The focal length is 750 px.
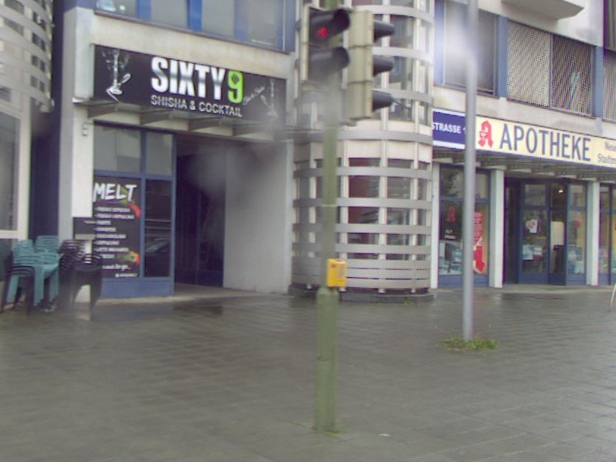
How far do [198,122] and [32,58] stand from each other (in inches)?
128

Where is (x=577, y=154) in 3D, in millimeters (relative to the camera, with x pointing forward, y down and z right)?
(23473, -2096, 7410)

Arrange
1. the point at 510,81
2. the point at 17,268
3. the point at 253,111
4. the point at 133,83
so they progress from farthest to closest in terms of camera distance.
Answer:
the point at 510,81, the point at 253,111, the point at 133,83, the point at 17,268

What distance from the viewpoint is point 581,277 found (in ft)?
79.8

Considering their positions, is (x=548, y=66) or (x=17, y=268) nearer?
(x=17, y=268)

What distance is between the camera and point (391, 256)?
1738 centimetres

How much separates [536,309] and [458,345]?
5.51m

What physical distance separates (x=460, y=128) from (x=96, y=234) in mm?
10283

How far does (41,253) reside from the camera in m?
10.8

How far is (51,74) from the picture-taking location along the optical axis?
1316cm

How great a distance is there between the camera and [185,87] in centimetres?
1384

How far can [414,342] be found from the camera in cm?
985

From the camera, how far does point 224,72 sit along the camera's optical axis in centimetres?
1446

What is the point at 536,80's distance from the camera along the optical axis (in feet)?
73.9

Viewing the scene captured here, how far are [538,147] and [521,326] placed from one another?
11042 millimetres

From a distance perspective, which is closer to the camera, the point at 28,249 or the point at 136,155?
the point at 28,249

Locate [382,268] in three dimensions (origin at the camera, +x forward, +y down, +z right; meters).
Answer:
(14.99, 0.68, 1.34)

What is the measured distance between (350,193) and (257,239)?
2512mm

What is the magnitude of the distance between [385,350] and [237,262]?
8.09 m

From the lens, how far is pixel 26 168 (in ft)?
39.5

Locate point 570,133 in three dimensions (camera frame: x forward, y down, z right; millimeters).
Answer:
(23152, -2622, 7149)

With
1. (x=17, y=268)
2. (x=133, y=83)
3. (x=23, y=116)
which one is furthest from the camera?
(x=133, y=83)

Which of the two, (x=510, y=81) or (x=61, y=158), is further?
(x=510, y=81)
